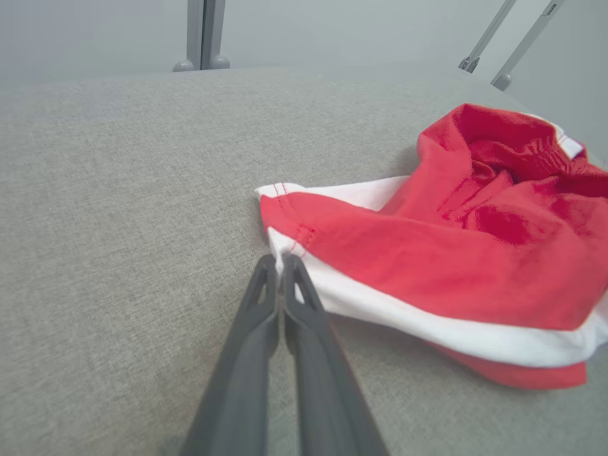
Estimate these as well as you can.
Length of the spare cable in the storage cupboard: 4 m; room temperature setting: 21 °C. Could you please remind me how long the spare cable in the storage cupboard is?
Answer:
It is 4 m long.
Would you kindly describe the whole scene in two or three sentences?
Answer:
A dark gripper reaches in from the bottom of the view over a plain grey surface. A crumpled piece of red and white fabric lies on the surface, stretching towards the right edge. Some metal posts or rails stand in the background against a pale backdrop.
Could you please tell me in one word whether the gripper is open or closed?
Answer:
Closed
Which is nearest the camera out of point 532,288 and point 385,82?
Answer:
Point 532,288.
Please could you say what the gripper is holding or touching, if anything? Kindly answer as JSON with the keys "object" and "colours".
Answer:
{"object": "fabric", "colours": ["red", "white"]}
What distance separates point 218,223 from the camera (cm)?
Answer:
16.6 cm.
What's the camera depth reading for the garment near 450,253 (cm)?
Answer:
15.5 cm.
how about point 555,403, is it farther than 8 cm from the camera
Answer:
Yes.
